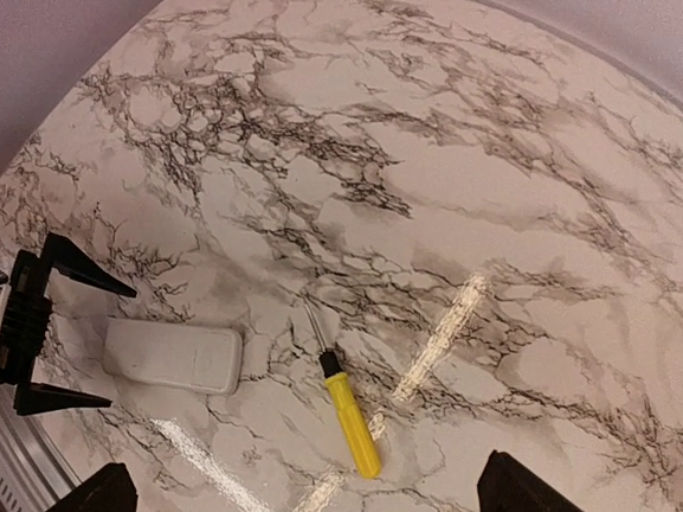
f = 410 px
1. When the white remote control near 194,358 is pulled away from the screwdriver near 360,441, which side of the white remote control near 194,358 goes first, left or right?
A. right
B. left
B.
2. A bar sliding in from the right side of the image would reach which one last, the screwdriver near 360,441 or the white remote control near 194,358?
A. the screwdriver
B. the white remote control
B.
